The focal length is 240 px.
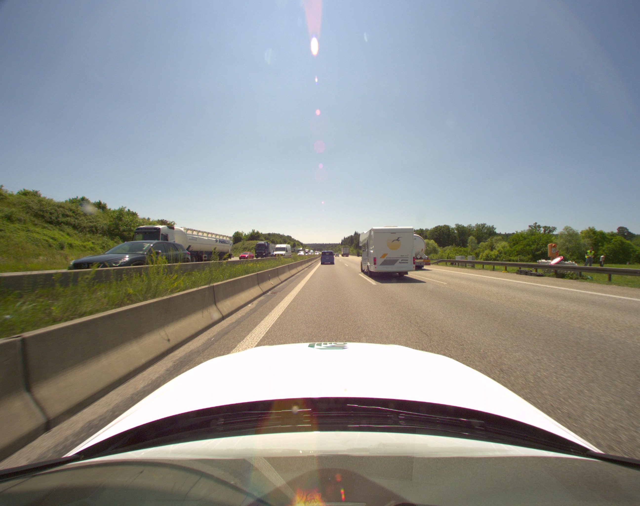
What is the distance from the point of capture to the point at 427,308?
20.5 ft

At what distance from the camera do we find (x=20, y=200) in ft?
86.4

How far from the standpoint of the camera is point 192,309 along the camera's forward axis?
4799mm

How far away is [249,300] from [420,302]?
5.22 m

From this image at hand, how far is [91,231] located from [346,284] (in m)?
36.0

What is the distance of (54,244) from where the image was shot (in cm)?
2343

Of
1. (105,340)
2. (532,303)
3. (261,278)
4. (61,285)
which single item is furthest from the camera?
(261,278)

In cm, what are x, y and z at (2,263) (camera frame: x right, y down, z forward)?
(-2188, 83, 1625)

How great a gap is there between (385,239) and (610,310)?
300 inches

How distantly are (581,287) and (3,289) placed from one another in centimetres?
1628

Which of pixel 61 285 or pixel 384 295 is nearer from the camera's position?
pixel 61 285

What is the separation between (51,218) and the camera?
26811mm

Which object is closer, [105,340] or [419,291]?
[105,340]

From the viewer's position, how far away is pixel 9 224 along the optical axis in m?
22.3

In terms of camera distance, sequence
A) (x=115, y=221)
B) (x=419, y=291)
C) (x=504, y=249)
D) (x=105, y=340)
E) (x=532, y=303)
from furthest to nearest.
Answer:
1. (x=504, y=249)
2. (x=115, y=221)
3. (x=419, y=291)
4. (x=532, y=303)
5. (x=105, y=340)

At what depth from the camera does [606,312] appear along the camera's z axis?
5761mm

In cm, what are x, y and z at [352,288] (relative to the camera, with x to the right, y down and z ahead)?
(117, 154, 1007)

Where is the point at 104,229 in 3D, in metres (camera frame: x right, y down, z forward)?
(-28.77, -2.87, 31.28)

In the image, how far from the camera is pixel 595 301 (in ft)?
23.3

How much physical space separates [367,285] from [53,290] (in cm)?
953

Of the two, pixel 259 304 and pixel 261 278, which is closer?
pixel 259 304

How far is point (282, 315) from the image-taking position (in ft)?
19.3

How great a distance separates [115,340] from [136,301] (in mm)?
1077
